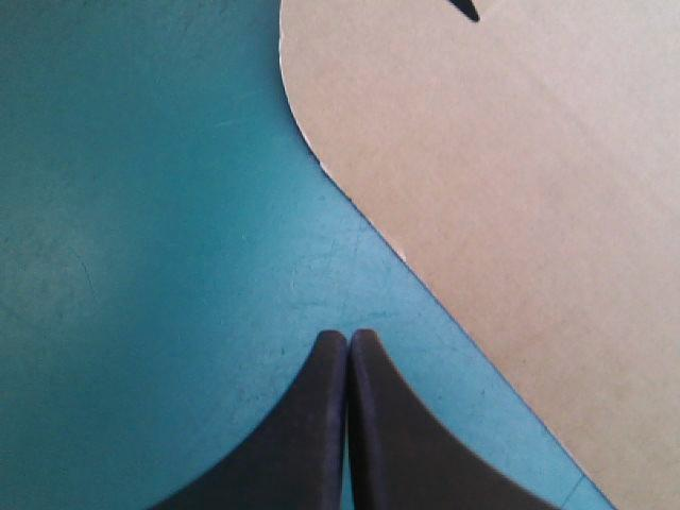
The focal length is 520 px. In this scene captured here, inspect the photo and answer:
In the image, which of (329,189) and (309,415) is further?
(329,189)

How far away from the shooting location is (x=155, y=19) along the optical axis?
11.19 inches

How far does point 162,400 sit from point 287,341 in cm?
6.2

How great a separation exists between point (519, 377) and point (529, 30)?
6.91 inches

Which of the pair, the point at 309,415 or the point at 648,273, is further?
the point at 648,273

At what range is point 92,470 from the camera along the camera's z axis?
0.768ft

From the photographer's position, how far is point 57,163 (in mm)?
268

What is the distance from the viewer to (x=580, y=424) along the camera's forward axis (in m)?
0.23

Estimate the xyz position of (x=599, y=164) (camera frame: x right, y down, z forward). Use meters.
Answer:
(0.127, -0.032, 0.257)

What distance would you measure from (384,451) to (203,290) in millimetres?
191

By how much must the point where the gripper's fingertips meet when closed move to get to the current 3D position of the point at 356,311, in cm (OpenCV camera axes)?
(0.7, 0.6, 12.3)

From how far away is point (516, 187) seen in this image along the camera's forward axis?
0.841 feet

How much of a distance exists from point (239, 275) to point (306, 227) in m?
0.04

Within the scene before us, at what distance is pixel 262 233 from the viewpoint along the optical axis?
0.26 metres

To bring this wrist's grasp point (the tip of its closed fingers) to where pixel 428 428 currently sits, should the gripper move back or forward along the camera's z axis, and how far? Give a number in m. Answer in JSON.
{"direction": "back", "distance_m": 0.043}

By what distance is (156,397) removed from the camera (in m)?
0.24

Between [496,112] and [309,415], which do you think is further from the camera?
[496,112]

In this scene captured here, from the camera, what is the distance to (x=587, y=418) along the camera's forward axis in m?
0.23

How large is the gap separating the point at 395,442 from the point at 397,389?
0.02 metres

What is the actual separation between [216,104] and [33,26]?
0.11m

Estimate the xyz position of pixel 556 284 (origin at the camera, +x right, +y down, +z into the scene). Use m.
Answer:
(0.101, 0.025, 0.245)

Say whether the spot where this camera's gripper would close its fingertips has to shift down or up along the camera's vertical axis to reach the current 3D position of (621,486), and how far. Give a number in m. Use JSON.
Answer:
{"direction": "down", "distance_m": 0.076}

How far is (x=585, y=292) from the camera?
0.24 metres

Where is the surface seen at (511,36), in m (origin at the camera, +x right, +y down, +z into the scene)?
(0.090, -0.101, 0.275)

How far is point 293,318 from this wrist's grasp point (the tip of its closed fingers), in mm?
126
